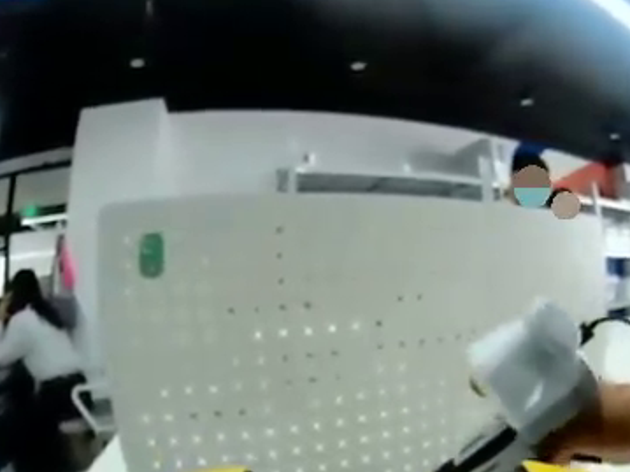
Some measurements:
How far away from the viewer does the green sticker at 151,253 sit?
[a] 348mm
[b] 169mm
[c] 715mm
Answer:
a
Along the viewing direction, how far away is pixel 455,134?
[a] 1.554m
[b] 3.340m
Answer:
b
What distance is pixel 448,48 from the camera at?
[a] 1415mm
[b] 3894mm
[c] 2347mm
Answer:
c
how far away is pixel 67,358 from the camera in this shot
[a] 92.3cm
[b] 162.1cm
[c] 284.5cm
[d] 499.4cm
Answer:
b
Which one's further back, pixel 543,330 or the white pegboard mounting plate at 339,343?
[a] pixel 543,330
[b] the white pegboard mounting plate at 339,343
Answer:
b
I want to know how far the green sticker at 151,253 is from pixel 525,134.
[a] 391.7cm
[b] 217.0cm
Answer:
a
